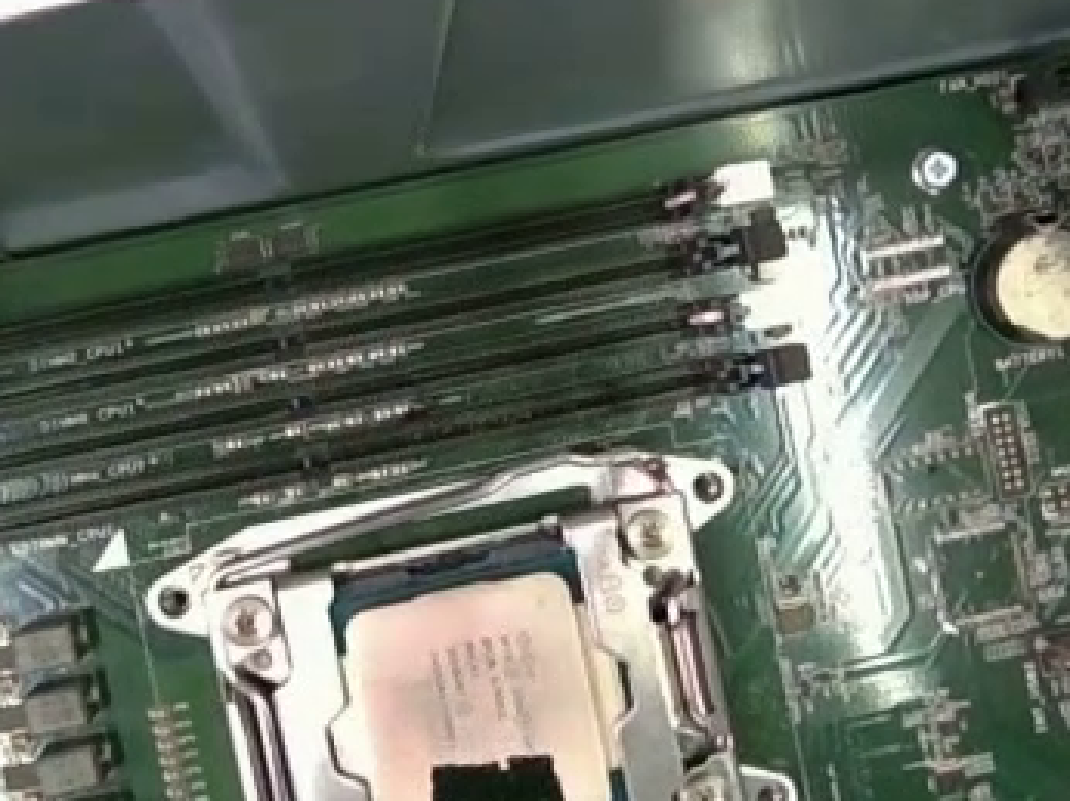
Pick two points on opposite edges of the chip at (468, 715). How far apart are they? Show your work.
True span ≈ 4.8 cm
Opposite edges: (337, 745), (617, 682)
Span in the image = √((617 - 337)² + (745 - 682)²) = 287 px
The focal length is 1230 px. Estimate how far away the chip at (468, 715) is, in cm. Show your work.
Distance from the camera = focal length · true span / span in the image = 1230 · 4.8 / 287 = 20.6 cm
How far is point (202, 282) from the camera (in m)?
0.210
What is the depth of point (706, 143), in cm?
21.5
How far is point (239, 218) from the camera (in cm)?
21.1
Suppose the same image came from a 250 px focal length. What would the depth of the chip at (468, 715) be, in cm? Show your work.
Distance from the camera = focal length · true span / span in the image = 250 · 4.8 / 287 = 4.2 cm
